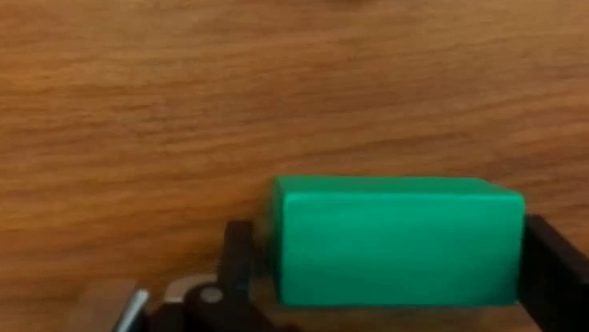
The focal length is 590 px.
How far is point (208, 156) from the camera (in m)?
0.163
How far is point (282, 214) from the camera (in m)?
0.140
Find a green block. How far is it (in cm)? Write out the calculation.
Position in the image: (401, 247)
Endpoints: (273, 241), (521, 241)
Span in the image = 521 - 273 = 248 px
True span: about 6.0 cm
Distance = focal length * true span / span in the image = 590 * 6.0 / 248 = 14.3 cm
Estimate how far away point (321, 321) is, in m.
0.174
